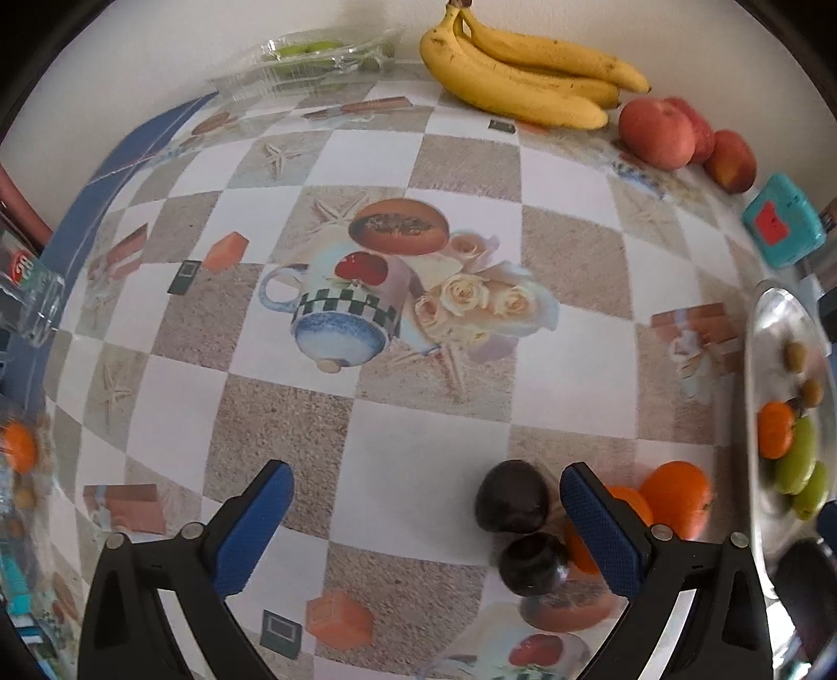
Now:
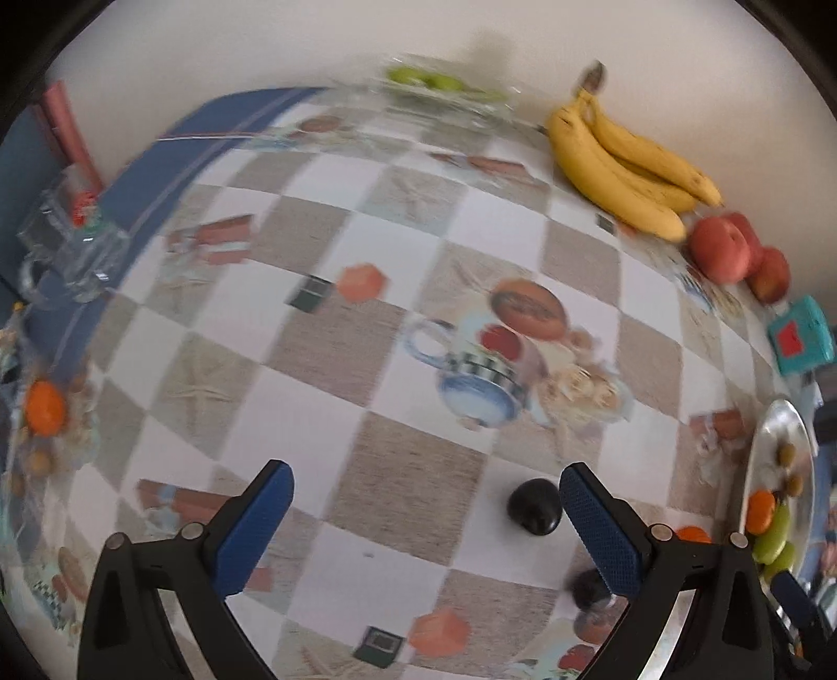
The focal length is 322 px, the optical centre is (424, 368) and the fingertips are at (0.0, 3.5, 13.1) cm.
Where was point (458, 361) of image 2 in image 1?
[311, 300]
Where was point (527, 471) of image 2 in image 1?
[410, 414]
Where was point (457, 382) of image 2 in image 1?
[311, 322]
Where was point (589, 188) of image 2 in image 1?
[475, 95]
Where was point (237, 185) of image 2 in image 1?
[136, 203]
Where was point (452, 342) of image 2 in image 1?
[305, 282]
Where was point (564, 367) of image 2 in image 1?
[447, 279]
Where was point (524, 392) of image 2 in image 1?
[393, 317]
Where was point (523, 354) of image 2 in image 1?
[389, 275]
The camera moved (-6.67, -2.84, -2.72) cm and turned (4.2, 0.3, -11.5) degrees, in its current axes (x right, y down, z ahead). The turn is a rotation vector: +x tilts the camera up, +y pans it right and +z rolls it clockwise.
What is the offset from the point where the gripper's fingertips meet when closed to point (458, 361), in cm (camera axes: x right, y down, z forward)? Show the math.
Match in image 1: (311, 300)
Lens distortion: small
Without the rotation = (311, 300) rotated by (-4.2, -0.3, 11.5) degrees = (324, 303)
Disparity in x = 324 − 458 = -134 px
Pixels from centre = 324 − 424 = -100 px
Depth = (focal length × move right − pixels from centre × move ahead) / disparity = (322 × (-6.67) − (-100) × (-2.72)) / (-134) = (-2147.74 − 272) / (-134) = -2419.74 / (-134) = 18.1 cm
Right of the camera = (x − centre x) × depth / focal length = (458 − 424) × 18.1 / 322 = 1.9 cm
Down from the camera = (y − centre y) × depth / focal length = (361 − 368) × 18.1 / 322 = -0.4 cm
Offset = (right, down, depth) − fingertips = (1.9, -0.4, 18.1) − (0.0, 3.5, 13.1) = (1.9, -3.9, 5.0) cm
Is that point where the fingertips would close? no
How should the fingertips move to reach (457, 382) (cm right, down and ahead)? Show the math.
Match in image 1: (311, 322)
Lens distortion: small
Without the rotation = (311, 322) rotated by (-4.2, -0.3, 11.5) degrees = (319, 324)
Disparity in x = 319 − 457 = -138 px
Pixels from centre = 319 − 424 = -105 px
Depth = (focal length × move right − pixels from centre × move ahead) / disparity = (322 × (-6.67) − (-105) × (-2.72)) / (-138) = (-2147.74 − 285.6) / (-138) = -2433.34 / (-138) = 17.6 cm
Right of the camera = (x − centre x) × depth / focal length = (457 − 424) × 17.6 / 322 = 1.8 cm
Down from the camera = (y − centre y) × depth / focal length = (382 − 368) × 17.6 / 322 = 0.8 cm
Offset = (right, down, depth) − fingertips = (1.8, 0.8, 17.6) − (0.0, 3.5, 13.1) = (1.8, -2.7, 4.5) cm
Is that point where the fingertips would close? no
